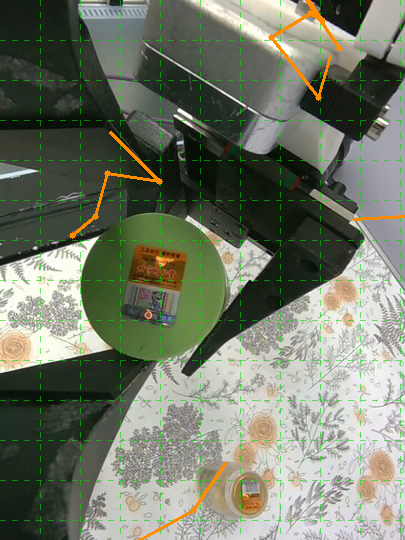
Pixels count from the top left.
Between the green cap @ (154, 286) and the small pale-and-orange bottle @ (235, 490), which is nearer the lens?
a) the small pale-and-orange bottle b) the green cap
b)
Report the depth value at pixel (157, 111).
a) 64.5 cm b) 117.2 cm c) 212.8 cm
a)
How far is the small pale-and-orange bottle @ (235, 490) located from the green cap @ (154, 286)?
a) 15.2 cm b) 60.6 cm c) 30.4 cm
c)
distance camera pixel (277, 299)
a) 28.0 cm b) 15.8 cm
b)
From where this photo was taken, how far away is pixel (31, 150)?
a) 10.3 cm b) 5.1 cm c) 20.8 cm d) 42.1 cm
a)
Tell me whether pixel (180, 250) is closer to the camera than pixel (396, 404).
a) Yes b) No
a)
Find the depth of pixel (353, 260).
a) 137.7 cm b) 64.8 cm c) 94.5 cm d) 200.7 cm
b)
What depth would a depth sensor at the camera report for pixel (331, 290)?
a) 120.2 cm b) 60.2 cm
b)
